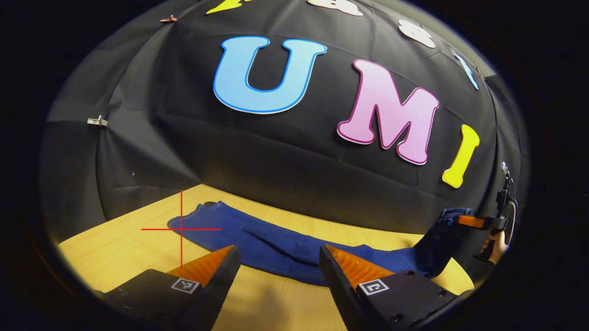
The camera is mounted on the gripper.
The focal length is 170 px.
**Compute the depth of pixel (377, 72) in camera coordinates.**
Roughly 40.5 cm.

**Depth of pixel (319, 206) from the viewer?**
Roughly 61.3 cm.

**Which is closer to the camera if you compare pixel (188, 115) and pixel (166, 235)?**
Pixel (166, 235) is nearer the lens.

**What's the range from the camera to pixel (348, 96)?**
43.7 cm from the camera.

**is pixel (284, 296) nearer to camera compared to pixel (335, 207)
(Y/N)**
Y.

